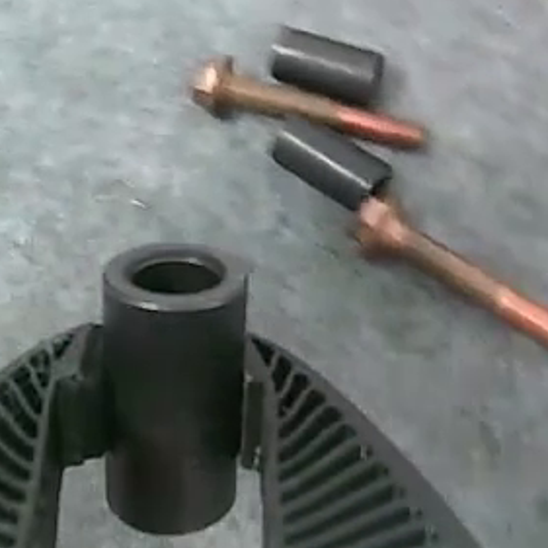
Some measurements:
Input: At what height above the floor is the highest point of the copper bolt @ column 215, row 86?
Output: It reaches 0.016m.
